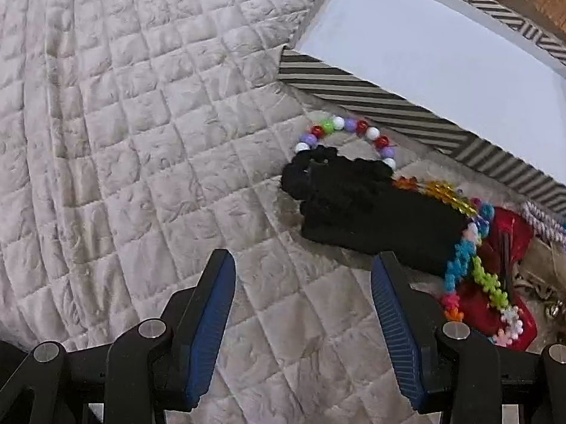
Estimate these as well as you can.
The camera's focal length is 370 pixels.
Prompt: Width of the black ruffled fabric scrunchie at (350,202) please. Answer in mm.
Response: I'd put it at 54 millimeters.

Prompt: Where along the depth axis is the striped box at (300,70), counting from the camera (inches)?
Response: That's 10.2 inches.

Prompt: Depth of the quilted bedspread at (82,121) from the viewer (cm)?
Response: I'd say 22.8 centimeters.

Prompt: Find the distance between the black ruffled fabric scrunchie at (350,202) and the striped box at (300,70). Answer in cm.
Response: Around 10.8 centimeters, point to point.

